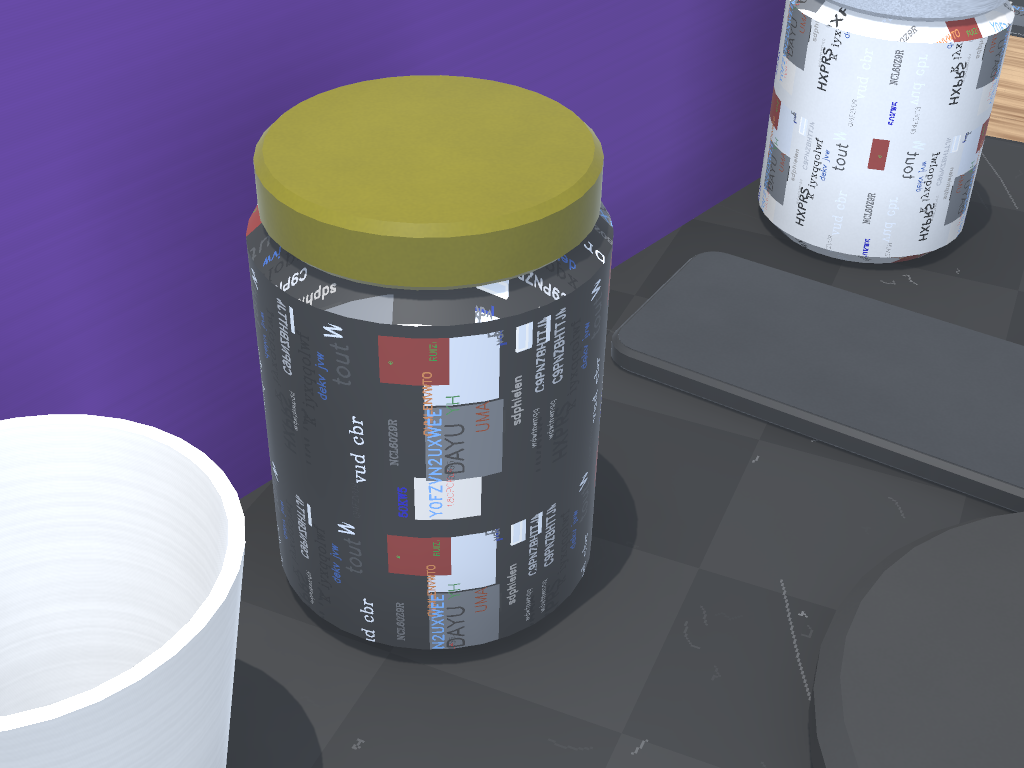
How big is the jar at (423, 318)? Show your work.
Physical size ≈ 13.2 cm
Edge pixels: (400, 646), (441, 75)
Apparent size = √((441 - 400)² + (646 - 75)²) = 572 px
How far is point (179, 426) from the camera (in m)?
0.34
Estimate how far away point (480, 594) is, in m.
0.31
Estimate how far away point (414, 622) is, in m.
0.32
